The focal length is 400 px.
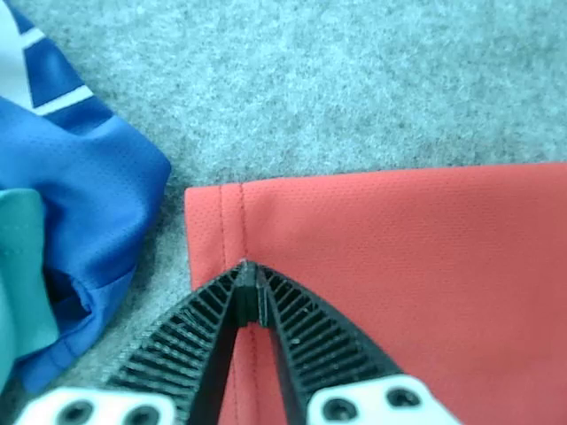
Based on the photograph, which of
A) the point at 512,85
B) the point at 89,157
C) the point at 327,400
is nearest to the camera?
the point at 327,400

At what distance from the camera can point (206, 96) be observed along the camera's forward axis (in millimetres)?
135

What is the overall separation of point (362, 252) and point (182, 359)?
6.2cm

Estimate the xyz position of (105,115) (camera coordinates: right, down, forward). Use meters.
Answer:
(-0.054, -0.030, 0.130)

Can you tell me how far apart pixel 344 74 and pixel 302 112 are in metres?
0.018

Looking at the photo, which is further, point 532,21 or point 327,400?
point 532,21

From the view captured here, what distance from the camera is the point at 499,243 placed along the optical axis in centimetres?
12.0

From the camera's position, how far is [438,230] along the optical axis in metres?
0.121

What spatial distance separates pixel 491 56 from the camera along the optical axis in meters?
0.130

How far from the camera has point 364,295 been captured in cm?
12.3

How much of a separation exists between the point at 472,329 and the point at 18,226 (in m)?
0.130

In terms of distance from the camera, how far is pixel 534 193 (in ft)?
0.392

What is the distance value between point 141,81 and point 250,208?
59 mm

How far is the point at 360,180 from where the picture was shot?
121 millimetres

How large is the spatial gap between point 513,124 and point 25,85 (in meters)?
0.149

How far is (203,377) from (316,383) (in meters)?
0.023

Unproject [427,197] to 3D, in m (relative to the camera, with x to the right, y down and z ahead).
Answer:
(0.046, -0.003, 0.120)

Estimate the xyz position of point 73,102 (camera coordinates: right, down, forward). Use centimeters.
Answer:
(-6.2, -3.3, 12.4)

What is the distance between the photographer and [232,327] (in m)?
0.107

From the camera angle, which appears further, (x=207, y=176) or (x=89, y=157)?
(x=207, y=176)

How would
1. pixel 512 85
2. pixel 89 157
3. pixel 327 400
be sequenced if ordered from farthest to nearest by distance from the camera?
pixel 512 85 > pixel 89 157 > pixel 327 400

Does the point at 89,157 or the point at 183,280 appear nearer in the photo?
the point at 89,157

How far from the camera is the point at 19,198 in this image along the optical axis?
105 mm
